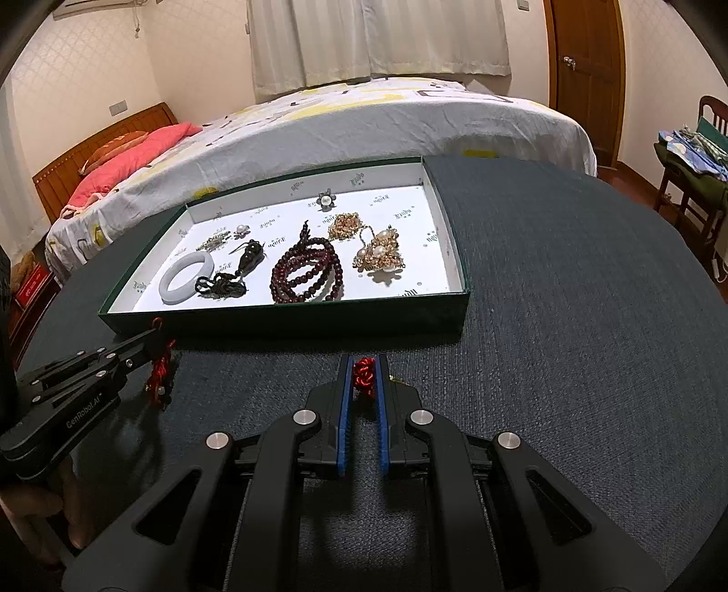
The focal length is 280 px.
[request] please estimate depth for point (466, 142)
[reply] Approx. 16.6in
[request] Is point (523, 322) more remote from the camera than point (376, 474)?
[reply] Yes
[request] how far past point (172, 421) is point (496, 197), depth-wise
[reply] Approx. 5.5in
[request] Kindly provide the distance between point (523, 322) and point (316, 337).
[reply] Approx. 5.2in
[request] Is point (316, 337) out past 3in from the camera?
[reply] Yes
[request] Distance of point (176, 113) from the lens?
[reply] Approx. 59.5in
[request] Any idea how far point (466, 142) is from point (496, 197)?
[reply] Approx. 8.5in
